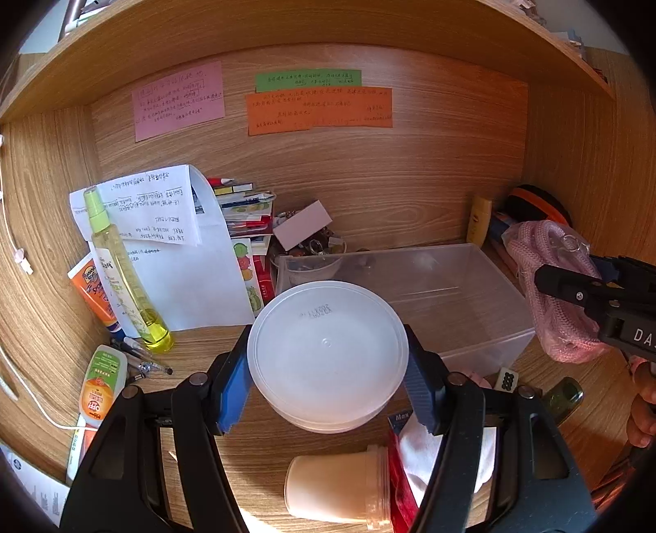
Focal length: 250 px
I want the one farther from the camera, the point at (524, 279) or the point at (368, 362).
Options: the point at (524, 279) | the point at (368, 362)
the point at (524, 279)
What distance is the point at (506, 410) from the camera at?
Options: 8.3 centimeters | 5.8 centimeters
5.8 centimeters
Tell me: the point at (333, 267) or the point at (269, 367), which is nearer the camera?
Options: the point at (269, 367) | the point at (333, 267)
the point at (269, 367)
I'd like to know which is nearer the camera: the point at (125, 178) or the point at (222, 393).
Options: the point at (125, 178) | the point at (222, 393)
the point at (222, 393)
how far the point at (125, 178) from the point at (222, 393)
Options: 96.3 centimeters | 44.8 centimeters | 207.0 centimeters | 20.9 centimeters
20.9 centimeters
